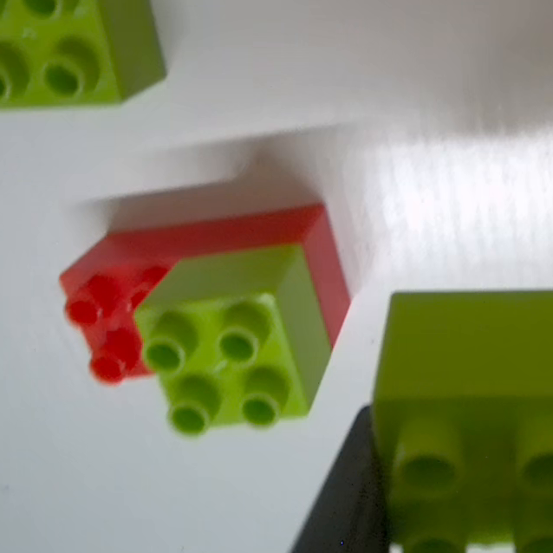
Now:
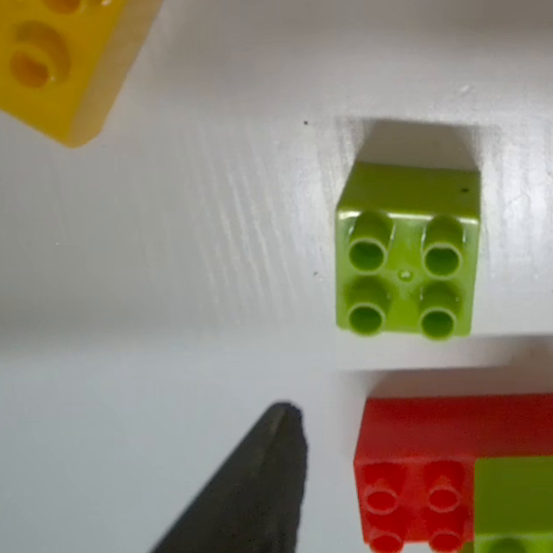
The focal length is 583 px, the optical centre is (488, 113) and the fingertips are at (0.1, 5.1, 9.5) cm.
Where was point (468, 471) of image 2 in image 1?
[166, 270]
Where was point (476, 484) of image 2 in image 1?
[169, 280]
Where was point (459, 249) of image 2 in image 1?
out of view
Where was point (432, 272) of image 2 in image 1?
[36, 17]
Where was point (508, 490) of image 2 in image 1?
[195, 276]
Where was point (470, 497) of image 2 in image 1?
[154, 288]
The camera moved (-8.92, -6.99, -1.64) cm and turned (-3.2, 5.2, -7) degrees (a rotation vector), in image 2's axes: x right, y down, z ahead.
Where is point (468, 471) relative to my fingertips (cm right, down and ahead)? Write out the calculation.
In image 1: (166, 270)
Lens distortion: small
Corrected for the turn = (166, 270) rotated by (3.2, -5.2, 7) degrees = (82, 198)
Parallax in x = 82 - 468 = -386 px
Pixels from centre = 82 - 488 = -406 px
Depth = (focal length * move right - pixels from centre * move ahead) / parallax = (583 * (-8.92) - (-406) * (-1.64)) / (-386) = (-5200.36 - 665.84) / (-386) = -5866.2 / (-386) = 15.2 cm
Right of the camera ~ -0.5 cm
Down from the camera ~ 8.7 cm
From the fingertips = (right, down, depth) - fingertips = (-0.5, 8.7, 15.2) - (0.1, 5.1, 9.5) = (-0.6, 3.6, 5.7) cm
Is that point where the fingertips would close? no
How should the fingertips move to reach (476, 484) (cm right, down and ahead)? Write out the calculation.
In image 1: (169, 280)
Lens distortion: small
Corrected for the turn = (169, 280) rotated by (3.2, -5.2, 7) degrees = (84, 209)
Parallax in x = 84 - 476 = -392 px
Pixels from centre = 84 - 488 = -404 px
Depth = (focal length * move right - pixels from centre * move ahead) / parallax = (583 * (-8.92) - (-404) * (-1.64)) / (-392) = (-5200.36 - 662.56) / (-392) = -5862.92 / (-392) = 15.0 cm
Right of the camera ~ -0.3 cm
Down from the camera ~ 9.0 cm
From the fingertips = (right, down, depth) - fingertips = (-0.3, 9.0, 15.0) - (0.1, 5.1, 9.5) = (-0.4, 3.9, 5.5) cm
Is that point where the fingertips would close? no
